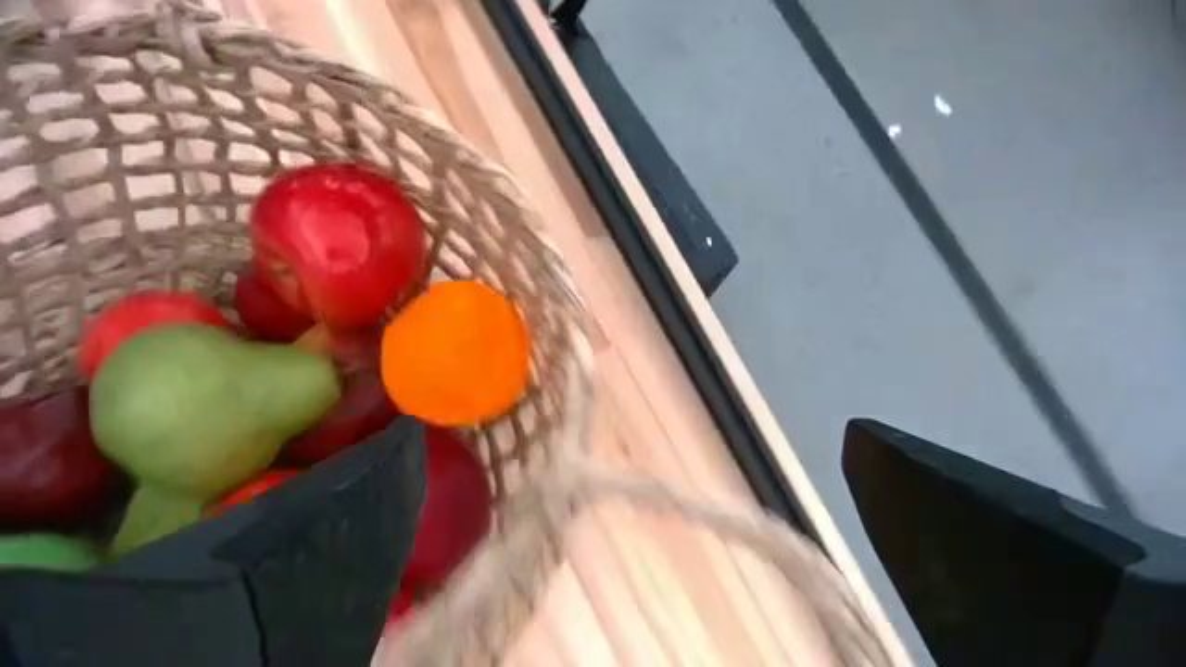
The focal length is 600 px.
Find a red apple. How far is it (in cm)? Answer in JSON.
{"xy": [338, 241], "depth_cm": 27.3}
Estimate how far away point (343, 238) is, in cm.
27.4
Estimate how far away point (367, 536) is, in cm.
8.2
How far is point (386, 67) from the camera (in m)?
0.440
